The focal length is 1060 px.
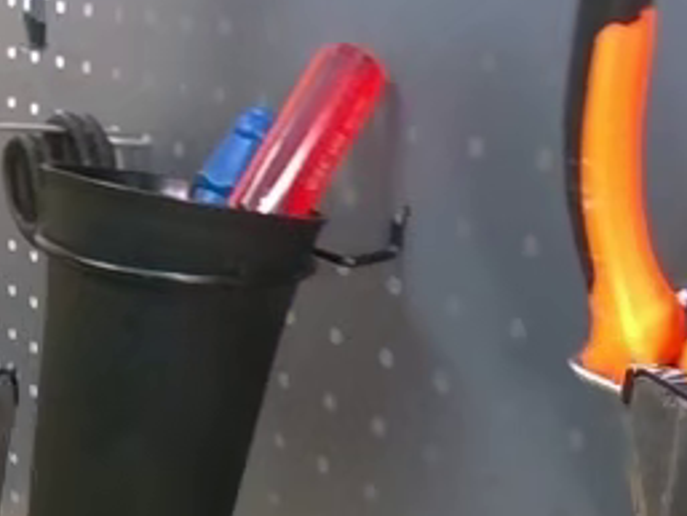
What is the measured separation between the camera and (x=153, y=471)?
29.1 cm

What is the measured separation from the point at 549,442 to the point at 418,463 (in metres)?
0.052

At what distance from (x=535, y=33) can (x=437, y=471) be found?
13.4 cm

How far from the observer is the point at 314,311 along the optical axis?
0.370m

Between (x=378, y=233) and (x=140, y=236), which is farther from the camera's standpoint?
(x=378, y=233)

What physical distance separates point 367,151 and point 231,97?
0.072 meters

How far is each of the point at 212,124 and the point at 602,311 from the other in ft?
0.650

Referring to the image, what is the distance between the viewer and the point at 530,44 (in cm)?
29.8

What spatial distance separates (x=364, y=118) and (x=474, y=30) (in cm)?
4.3

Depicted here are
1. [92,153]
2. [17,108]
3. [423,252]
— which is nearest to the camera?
[423,252]

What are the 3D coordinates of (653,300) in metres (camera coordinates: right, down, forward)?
(0.069, 0.010, 0.245)

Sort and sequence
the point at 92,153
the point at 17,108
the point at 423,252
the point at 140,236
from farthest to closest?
1. the point at 17,108
2. the point at 92,153
3. the point at 423,252
4. the point at 140,236

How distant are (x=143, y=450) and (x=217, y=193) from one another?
3.43 inches

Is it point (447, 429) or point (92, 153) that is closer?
point (447, 429)

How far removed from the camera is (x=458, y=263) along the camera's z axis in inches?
12.65

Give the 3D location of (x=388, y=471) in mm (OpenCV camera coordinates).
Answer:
(15, 71, 348)

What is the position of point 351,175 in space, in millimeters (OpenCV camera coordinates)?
(2, -27, 351)

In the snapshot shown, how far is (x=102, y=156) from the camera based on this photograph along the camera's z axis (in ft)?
1.397

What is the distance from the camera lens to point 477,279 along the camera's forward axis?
0.316 meters

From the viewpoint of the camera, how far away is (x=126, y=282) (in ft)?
0.912

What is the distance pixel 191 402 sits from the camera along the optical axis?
290 millimetres

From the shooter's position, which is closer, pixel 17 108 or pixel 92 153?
pixel 92 153

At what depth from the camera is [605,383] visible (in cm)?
25.0
